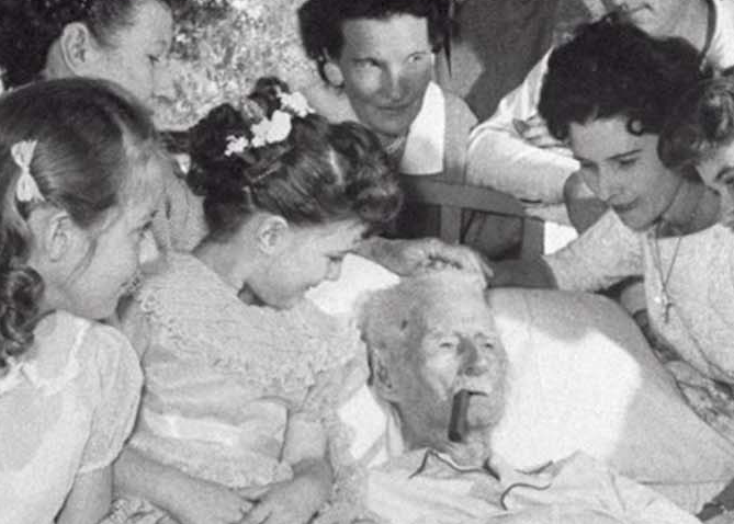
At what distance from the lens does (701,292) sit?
2.60 meters

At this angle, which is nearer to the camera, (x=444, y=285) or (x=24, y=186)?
(x=24, y=186)

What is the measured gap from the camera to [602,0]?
105 inches

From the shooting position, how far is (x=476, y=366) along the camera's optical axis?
252 cm

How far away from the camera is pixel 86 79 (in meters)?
2.03

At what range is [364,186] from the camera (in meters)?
2.42

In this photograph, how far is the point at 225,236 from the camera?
2.39 m

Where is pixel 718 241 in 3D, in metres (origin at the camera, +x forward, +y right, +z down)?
(2.58, 0.63, -0.04)

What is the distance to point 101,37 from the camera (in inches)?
94.1

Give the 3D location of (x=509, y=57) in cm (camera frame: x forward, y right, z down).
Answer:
(266, 26, -38)

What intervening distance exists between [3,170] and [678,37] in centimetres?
132

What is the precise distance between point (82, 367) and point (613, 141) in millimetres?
1114

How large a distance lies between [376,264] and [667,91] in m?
0.61

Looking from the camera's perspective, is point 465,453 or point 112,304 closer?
point 112,304

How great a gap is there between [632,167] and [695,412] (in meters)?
0.46

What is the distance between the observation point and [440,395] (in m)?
2.52

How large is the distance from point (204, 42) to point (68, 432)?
0.88 meters

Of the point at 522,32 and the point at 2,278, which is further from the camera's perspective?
the point at 522,32

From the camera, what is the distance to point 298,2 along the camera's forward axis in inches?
103

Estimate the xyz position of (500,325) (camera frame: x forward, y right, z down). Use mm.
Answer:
(2603, 243, 114)

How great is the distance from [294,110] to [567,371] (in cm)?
69
